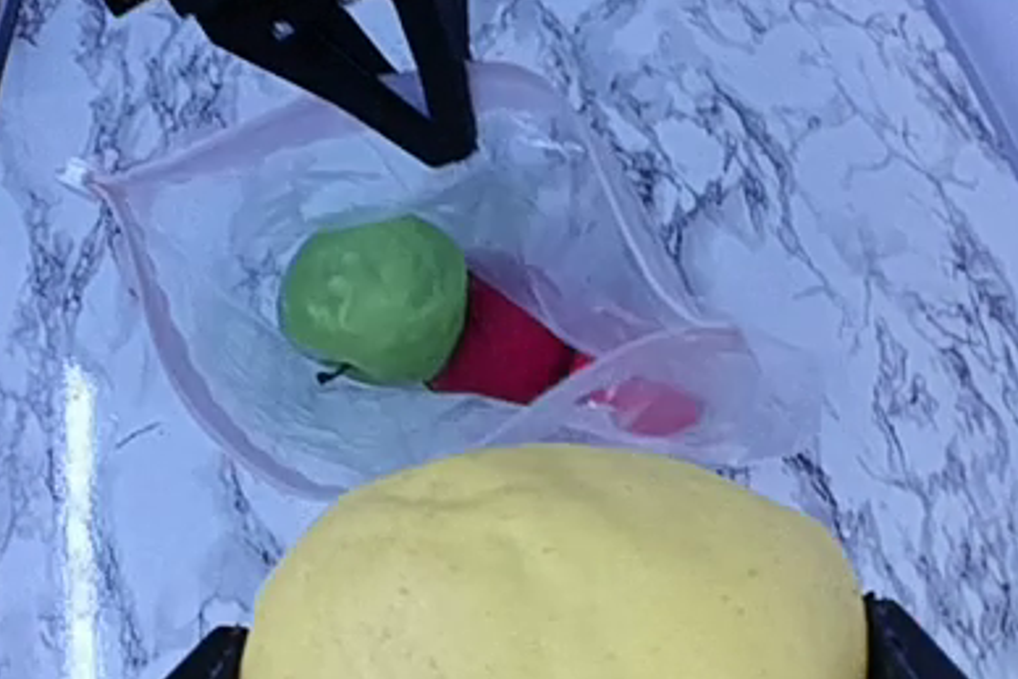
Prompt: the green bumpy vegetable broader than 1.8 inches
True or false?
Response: True

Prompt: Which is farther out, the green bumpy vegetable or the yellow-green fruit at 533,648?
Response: That would be the green bumpy vegetable.

